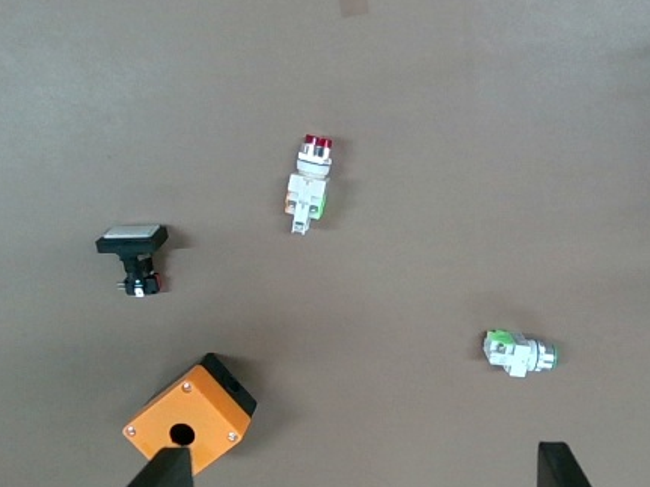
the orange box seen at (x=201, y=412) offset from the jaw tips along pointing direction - 0.315 m
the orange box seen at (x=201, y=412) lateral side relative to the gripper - left
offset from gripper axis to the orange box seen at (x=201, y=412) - left by 0.162 m / down by 0.113 m
